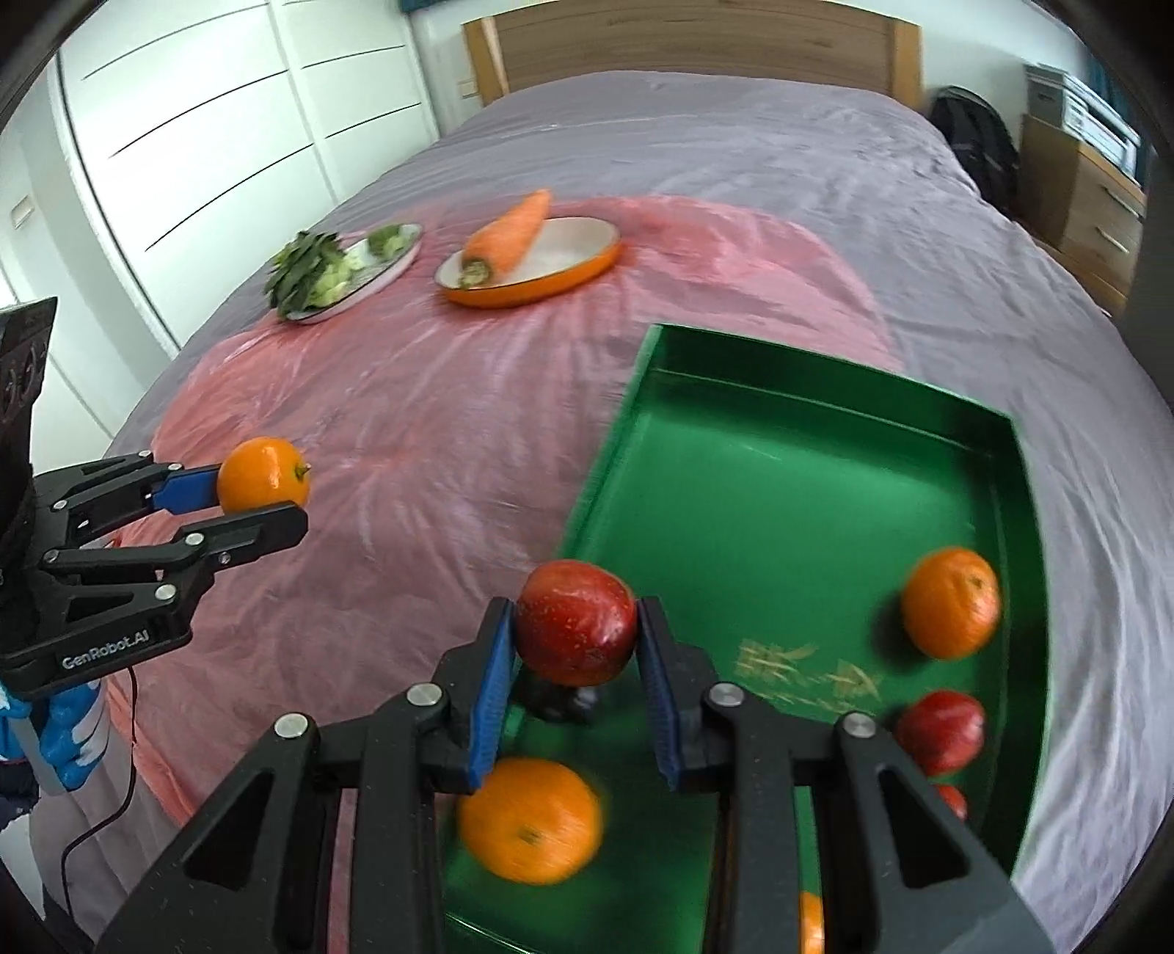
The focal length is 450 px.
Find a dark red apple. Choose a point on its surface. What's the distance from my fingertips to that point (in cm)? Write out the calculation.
Where the fingertips would meet: at (577, 617), depth ≈ 12.9 cm
Dark red apple: at (577, 621), depth ≈ 10.1 cm
Ahead = object depth - fingertip depth = 10.1 - 12.9 = -2.8 cm
Right of the fingertips ≈ 0.0 cm
Down from the fingertips ≈ -0.7 cm
Straight-line distance = √(ahead² + right² + down²) = √((-2.8)² + 0.0² + (-0.7)²) = 2.9 cm
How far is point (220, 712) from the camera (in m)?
0.166
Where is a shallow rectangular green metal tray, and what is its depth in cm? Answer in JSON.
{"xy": [778, 470], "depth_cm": 19.8}
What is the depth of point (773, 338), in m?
0.246
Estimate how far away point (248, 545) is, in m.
0.117
